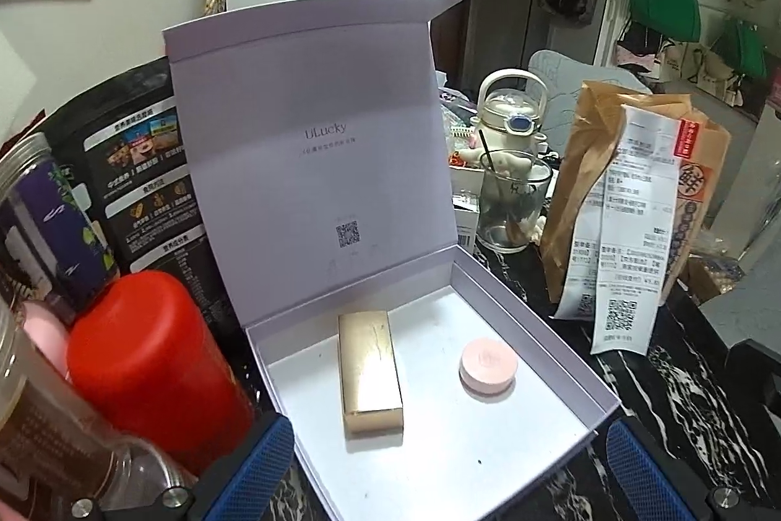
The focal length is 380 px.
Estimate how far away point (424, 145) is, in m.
0.32
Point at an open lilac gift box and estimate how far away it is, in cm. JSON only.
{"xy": [579, 376], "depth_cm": 29.8}
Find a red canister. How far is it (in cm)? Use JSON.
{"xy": [152, 364], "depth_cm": 15.4}
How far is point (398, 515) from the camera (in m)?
0.25
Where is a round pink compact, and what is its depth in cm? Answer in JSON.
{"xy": [487, 368], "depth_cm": 31.8}
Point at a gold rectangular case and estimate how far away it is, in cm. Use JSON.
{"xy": [369, 370], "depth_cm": 28.6}
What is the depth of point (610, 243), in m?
0.34
